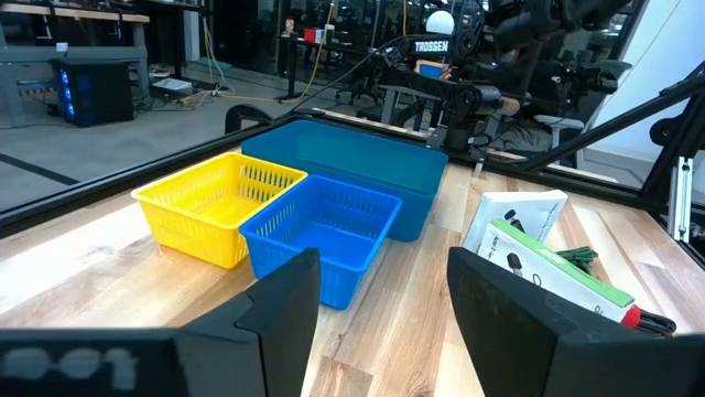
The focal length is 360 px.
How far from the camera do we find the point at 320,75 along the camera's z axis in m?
4.360

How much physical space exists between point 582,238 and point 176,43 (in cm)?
431.1

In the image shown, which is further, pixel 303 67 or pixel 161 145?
pixel 303 67

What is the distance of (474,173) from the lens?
70.2 cm

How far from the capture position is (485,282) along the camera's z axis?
8.2cm

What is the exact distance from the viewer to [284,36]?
3.796m

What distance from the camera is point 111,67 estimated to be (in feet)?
9.040

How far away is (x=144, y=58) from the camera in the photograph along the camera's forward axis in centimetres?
301.7

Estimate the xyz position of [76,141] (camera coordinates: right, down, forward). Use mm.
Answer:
(-1972, -426, 2501)

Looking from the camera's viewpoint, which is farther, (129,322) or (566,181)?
(566,181)

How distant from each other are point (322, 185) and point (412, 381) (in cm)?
23.3

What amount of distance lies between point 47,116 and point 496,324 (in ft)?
12.556

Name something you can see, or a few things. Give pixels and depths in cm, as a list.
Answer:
- bin (320, 221): 43.1 cm

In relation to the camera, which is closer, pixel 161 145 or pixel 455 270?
pixel 455 270

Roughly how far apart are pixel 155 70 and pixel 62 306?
13.795ft

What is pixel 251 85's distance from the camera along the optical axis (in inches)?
176.54

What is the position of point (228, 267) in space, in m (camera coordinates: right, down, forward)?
(-0.117, 0.060, 0.329)

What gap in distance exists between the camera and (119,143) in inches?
101.37
